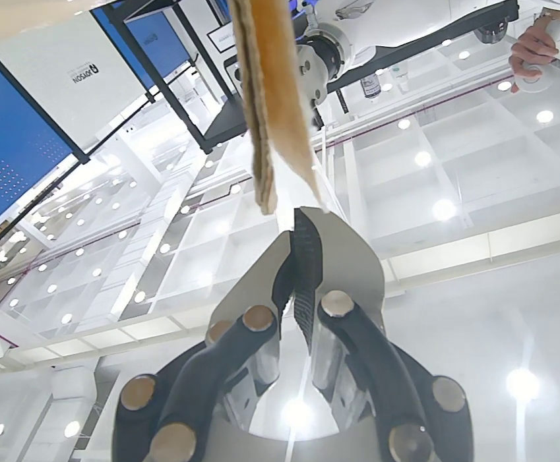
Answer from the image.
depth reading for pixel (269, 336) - 7.9 centimeters
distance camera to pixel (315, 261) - 10.0 centimeters
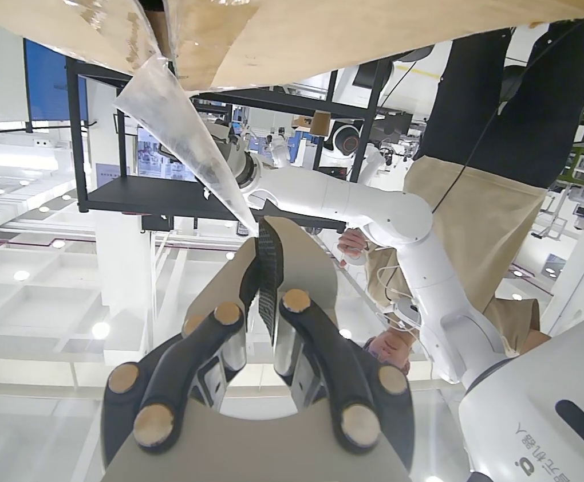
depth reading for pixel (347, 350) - 7.4 centimeters
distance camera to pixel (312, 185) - 49.5 centimeters
